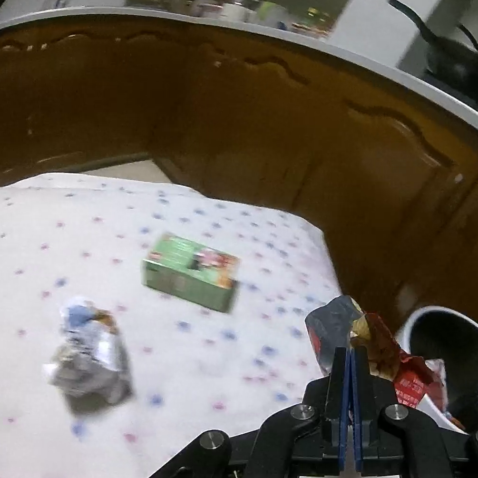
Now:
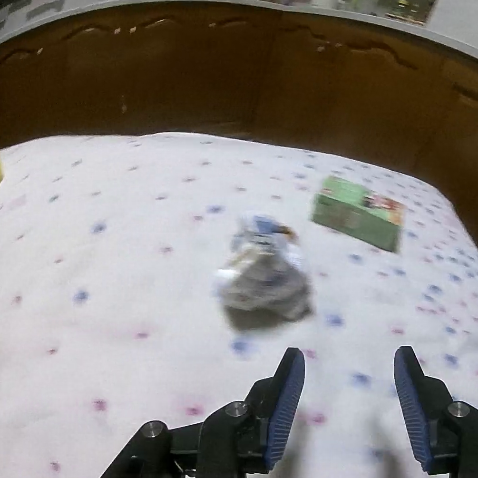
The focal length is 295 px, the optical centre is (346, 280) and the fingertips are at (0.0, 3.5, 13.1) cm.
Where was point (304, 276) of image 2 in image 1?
[110, 367]
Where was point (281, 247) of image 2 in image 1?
[94, 338]
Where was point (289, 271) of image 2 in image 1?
[93, 367]
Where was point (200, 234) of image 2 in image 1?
[46, 313]
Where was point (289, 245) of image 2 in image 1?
[103, 333]
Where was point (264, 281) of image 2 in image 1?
[73, 378]
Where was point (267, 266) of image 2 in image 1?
[75, 368]
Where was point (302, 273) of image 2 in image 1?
[107, 365]
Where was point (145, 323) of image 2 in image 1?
[13, 408]
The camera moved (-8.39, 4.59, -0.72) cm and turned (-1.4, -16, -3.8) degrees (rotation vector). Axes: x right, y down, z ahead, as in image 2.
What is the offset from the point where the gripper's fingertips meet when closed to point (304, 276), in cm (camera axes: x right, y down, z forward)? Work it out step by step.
Same point in image 1: (110, 367)
Lens distortion: too large to triangulate
Depth by eye ≈ 18.3 cm
Right of the camera = (x - centre x) · depth / focal length = (304 - 346) · 18.3 / 295 = -2.6 cm
Down from the camera = (y - centre y) · depth / focal length = (276 - 280) · 18.3 / 295 = -0.2 cm
From the fingertips = (right, down, depth) - fingertips = (-2.6, -0.2, 18.3) - (0.0, 3.5, 13.1) = (-2.6, -3.7, 5.2) cm
Is that point where the fingertips would close? no
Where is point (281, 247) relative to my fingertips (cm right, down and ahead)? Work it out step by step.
Same point in image 1: (94, 338)
Lens distortion: too large to triangulate
Depth by eye ≈ 18.0 cm
Right of the camera = (x - centre x) · depth / focal length = (281 - 346) · 18.0 / 295 = -4.0 cm
Down from the camera = (y - centre y) · depth / focal length = (247 - 280) · 18.0 / 295 = -2.0 cm
From the fingertips = (right, down, depth) - fingertips = (-4.0, -2.0, 18.0) - (0.0, 3.5, 13.1) = (-4.0, -5.5, 4.9) cm
Is that point where the fingertips would close? no
